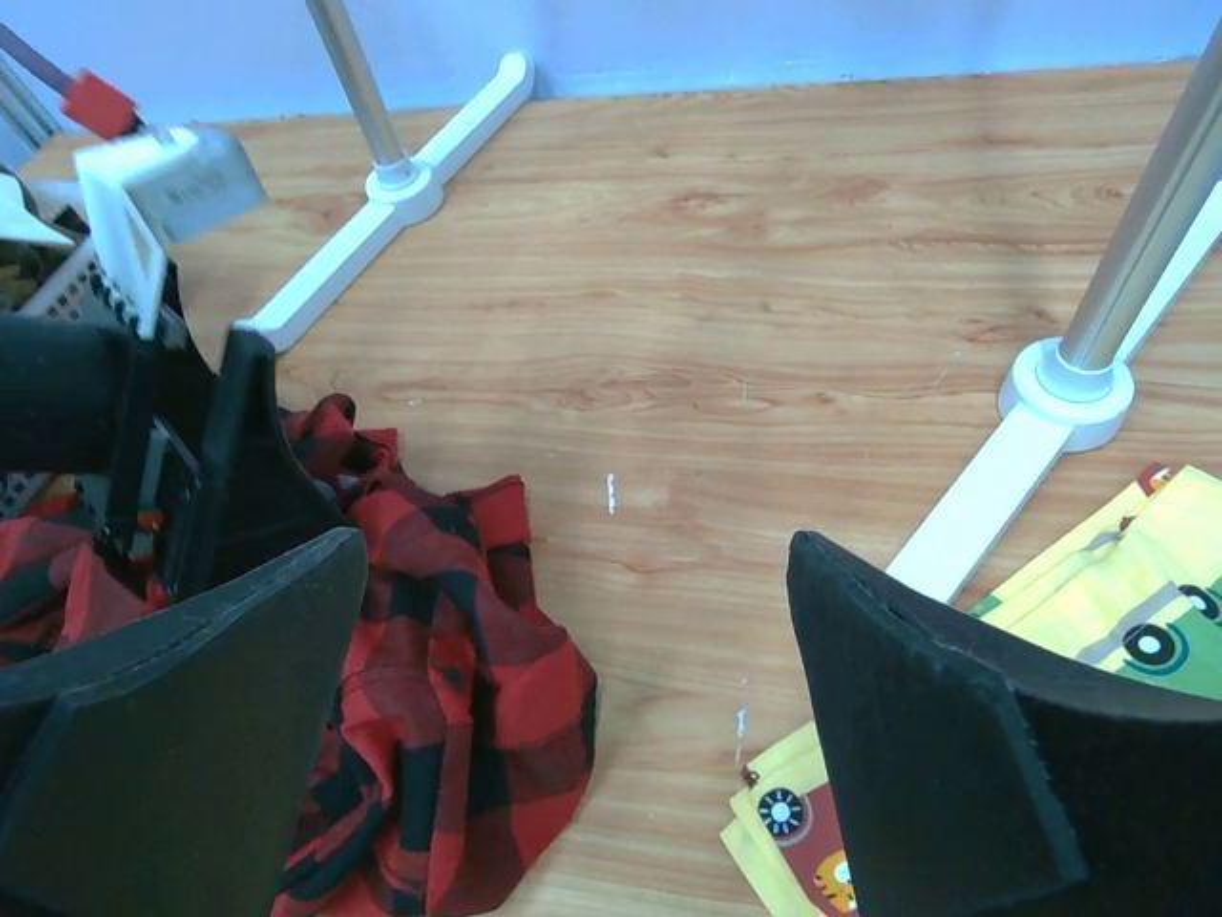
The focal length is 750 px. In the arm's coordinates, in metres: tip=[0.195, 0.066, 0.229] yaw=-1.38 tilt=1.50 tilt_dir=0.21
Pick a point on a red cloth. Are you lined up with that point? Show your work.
Red cloth: at (451, 772)
Spot straight below the gripper: (683, 793)
Gap right in the picture ≈ -0.078 m
Gap up in the picture ≈ -0.006 m (as if seen from straight overhead; perspective puts the point's pixel above the landing spot)
Picture right, in the arm's axes = (cos(yaw), sin(yaw)) = (cos(-1.38), sin(-1.38)) = (0.190, -0.982)
Picture up, in the arm's axes = (-sin(yaw), cos(yaw)) = (0.982, 0.190)
Move = gap right * picture right + gap up * picture up = -0.078 * (0.190, -0.982) + (-0.006) * (0.982, 0.190) = (-0.021, 0.075) m
Goal = tip + move = (0.195, 0.066) + (-0.021, 0.075) = (0.174, 0.141) m
Length of the move = sqrt((-0.021)^2 + 0.075^2) = 0.078 m
Lined up (within 0.02 m)? 0.078 >= 0.02, so no
